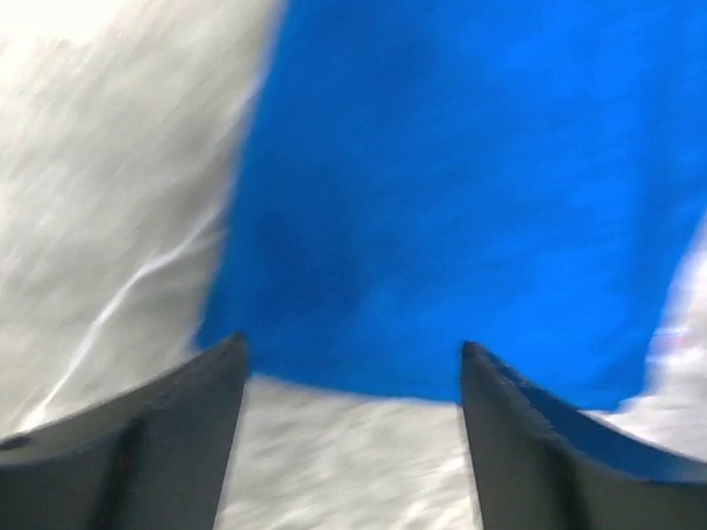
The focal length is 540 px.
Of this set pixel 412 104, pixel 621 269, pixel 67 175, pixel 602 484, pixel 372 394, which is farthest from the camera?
pixel 621 269

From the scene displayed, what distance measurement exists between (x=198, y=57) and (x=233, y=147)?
0.105ft

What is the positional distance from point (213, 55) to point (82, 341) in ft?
0.367

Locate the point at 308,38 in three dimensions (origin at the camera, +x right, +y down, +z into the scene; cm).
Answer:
(-1.6, -8.3, 19.9)

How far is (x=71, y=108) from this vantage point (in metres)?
0.174

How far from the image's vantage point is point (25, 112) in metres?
0.169

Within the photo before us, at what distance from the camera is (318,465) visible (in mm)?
259

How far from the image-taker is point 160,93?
0.602ft

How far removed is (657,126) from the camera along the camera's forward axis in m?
0.288

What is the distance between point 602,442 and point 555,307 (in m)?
0.229

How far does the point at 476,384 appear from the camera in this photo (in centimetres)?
12.5

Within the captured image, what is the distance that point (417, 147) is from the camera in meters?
0.228

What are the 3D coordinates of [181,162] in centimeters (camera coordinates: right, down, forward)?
(-6.1, -3.6, 19.3)

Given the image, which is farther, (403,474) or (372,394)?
(403,474)

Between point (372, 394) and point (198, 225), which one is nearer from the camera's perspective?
point (198, 225)

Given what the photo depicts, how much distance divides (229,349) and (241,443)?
0.118 m

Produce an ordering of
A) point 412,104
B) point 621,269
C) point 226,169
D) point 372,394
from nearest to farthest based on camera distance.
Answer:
1. point 226,169
2. point 412,104
3. point 372,394
4. point 621,269

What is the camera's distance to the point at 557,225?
276mm

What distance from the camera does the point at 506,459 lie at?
0.096 metres

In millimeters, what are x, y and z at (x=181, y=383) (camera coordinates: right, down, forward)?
(-34, 24, 106)

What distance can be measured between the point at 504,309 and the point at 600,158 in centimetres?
9.3

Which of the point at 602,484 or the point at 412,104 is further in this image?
the point at 412,104

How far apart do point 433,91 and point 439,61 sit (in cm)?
1.2
